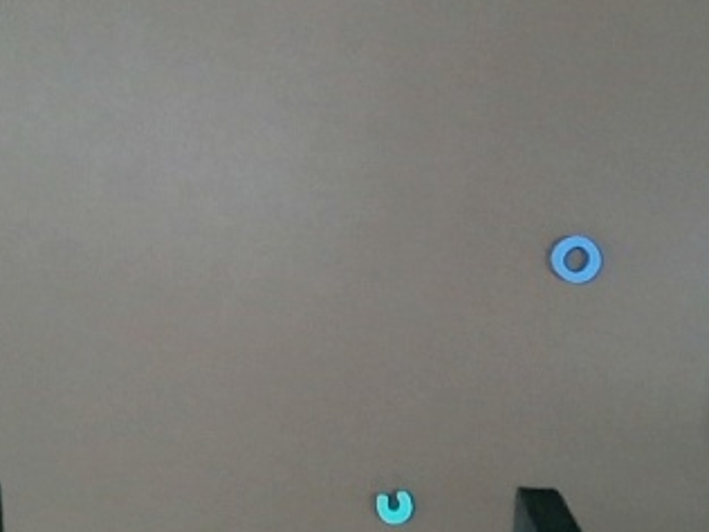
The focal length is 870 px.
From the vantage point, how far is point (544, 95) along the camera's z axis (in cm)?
62.9

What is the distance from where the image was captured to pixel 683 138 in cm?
62.5

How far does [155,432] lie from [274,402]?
0.091 m

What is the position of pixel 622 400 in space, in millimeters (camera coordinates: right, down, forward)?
(188, 94, 629)

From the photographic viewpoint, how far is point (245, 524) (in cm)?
64.0

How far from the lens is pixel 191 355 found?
64.1 centimetres

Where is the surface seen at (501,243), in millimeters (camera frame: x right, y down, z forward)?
(105, -17, 631)

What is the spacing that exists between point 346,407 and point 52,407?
0.718ft

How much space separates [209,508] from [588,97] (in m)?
0.405

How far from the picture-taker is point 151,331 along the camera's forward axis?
642mm

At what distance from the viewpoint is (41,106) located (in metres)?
0.645

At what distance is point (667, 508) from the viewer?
2.060 ft

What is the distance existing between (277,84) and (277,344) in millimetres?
192

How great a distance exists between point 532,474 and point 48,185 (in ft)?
1.355

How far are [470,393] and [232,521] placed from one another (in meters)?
0.195

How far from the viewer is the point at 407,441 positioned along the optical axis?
0.635m

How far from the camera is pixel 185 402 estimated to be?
2.105 feet

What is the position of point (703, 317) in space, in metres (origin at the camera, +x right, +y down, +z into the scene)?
(0.245, 0.035, 0.626)
